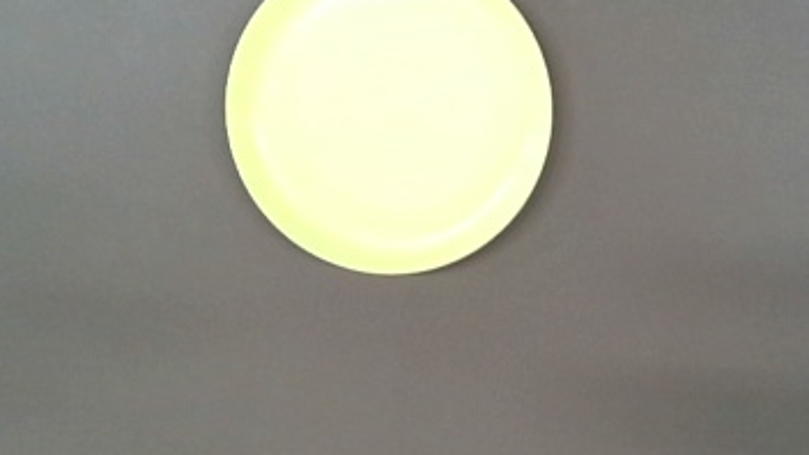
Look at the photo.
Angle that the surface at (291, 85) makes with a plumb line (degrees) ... 86°
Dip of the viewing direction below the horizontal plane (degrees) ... 78°
